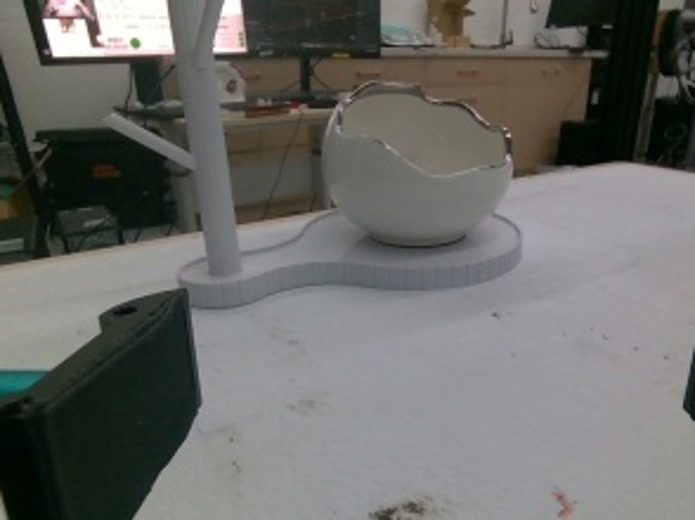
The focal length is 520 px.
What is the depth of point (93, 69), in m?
2.49
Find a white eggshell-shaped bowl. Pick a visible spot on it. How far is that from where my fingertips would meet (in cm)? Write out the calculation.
Where the fingertips would meet: pixel (434, 317), depth ≈ 11.4 cm
White eggshell-shaped bowl: pixel (391, 183), depth ≈ 32.0 cm
Forward = object depth - fingertip depth = 32.0 - 11.4 = 20.6 cm
Right of the fingertips ≈ -0.9 cm
Down from the fingertips ≈ -7.0 cm
Straight-line distance = √(forward² + right² + down²) = √(20.6² + (-0.9)² + (-7.0)²) = 21.8 cm
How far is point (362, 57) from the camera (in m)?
1.93
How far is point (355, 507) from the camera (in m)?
0.17
